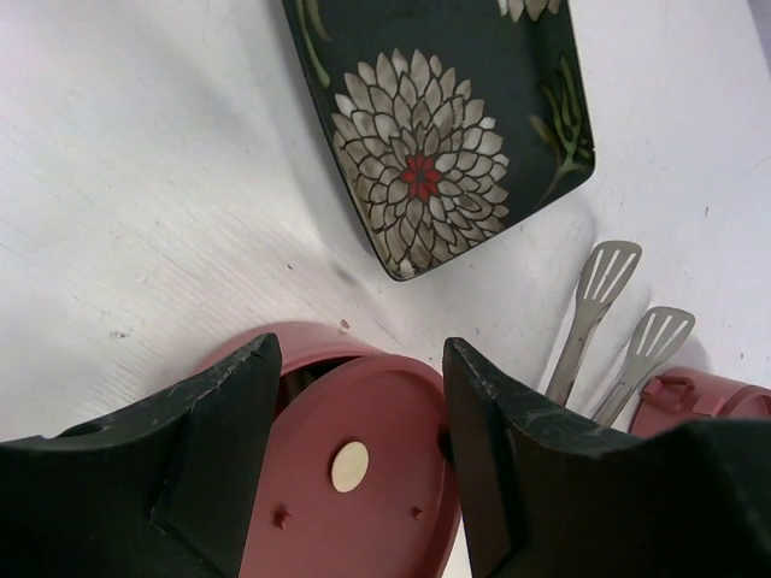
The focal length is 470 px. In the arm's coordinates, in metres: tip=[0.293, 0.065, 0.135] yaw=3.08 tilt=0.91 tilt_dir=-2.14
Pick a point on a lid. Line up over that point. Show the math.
Lid: pixel (357, 496)
Going straight down, the gripper lands at: (247, 301)
Offset right in the image ≈ 0.031 m
Offset up in the image ≈ -0.089 m
Image right, in the arm's axes = (cos(yaw), sin(yaw)) = (cos(3.08), sin(3.08)) = (-0.998, 0.062)
Image up, in the arm's axes = (-sin(yaw), cos(yaw)) = (-0.062, -0.998)
Move = offset right * image right + offset up * image up = 0.031 * (-0.998, 0.062) + (-0.089) * (-0.062, -0.998) = (-0.025, 0.091) m
Goal = tip + move = (0.293, 0.065) + (-0.025, 0.091) = (0.268, 0.156) m
Distance to move = sqrt((-0.025)^2 + 0.091^2) = 0.094 m
Already lined up (within 0.02 m)? 0.094 >= 0.02, so no
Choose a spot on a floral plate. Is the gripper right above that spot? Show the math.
Floral plate: pixel (451, 105)
Going straight down, the gripper lands at: (247, 301)
Offset right in the image ≈ 0.125 m
Offset up in the image ≈ 0.114 m
Image right, in the arm's axes = (cos(yaw), sin(yaw)) = (cos(3.08), sin(3.08)) = (-0.998, 0.062)
Image up, in the arm's axes = (-sin(yaw), cos(yaw)) = (-0.062, -0.998)
Move = offset right * image right + offset up * image up = 0.125 * (-0.998, 0.062) + 0.114 * (-0.062, -0.998) = (-0.132, -0.106) m
Goal = tip + move = (0.293, 0.065) + (-0.132, -0.106) = (0.161, -0.041) m
Distance to move = sqrt((-0.132)^2 + (-0.106)^2) = 0.169 m
Lined up (within 0.02 m)? 0.169 >= 0.02, so no
